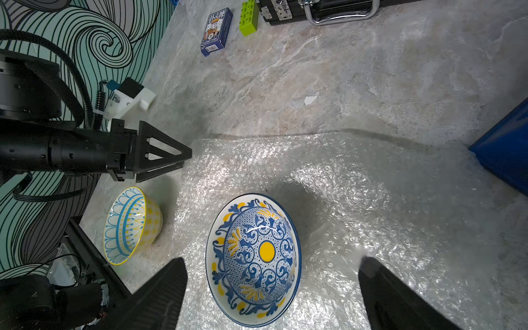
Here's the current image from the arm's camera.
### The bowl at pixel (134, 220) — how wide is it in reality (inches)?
It's about 4.7 in across.

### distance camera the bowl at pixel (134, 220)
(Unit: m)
The bowl at pixel (134, 220) sits about 0.363 m away.

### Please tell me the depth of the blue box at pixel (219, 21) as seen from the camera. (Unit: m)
Close to 0.435 m.

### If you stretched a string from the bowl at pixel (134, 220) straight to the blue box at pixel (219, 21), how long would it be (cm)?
It's about 44.8 cm.

